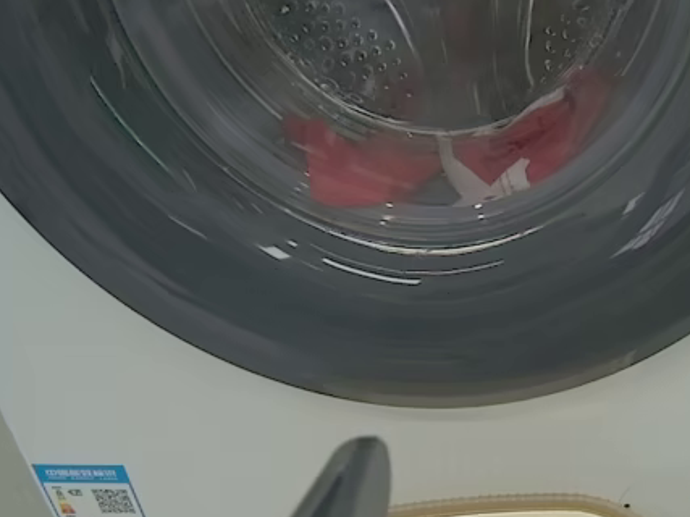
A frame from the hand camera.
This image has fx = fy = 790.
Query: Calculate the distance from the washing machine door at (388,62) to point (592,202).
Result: 0.143 metres
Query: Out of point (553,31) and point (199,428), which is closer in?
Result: point (553,31)
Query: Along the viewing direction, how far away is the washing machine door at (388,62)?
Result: 0.480 metres
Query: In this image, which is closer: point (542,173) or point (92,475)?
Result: point (542,173)
